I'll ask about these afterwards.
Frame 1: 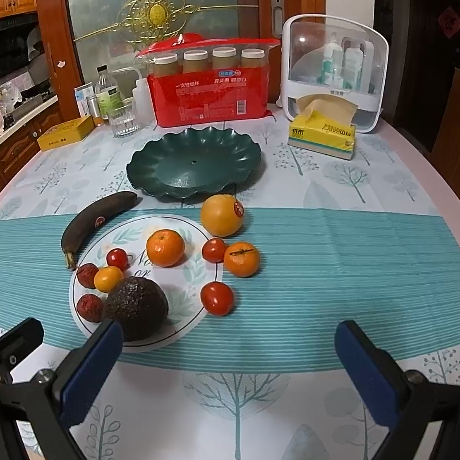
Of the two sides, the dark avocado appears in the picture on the left.
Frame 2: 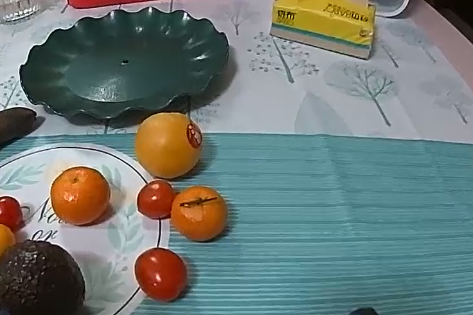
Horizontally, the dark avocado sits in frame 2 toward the left.
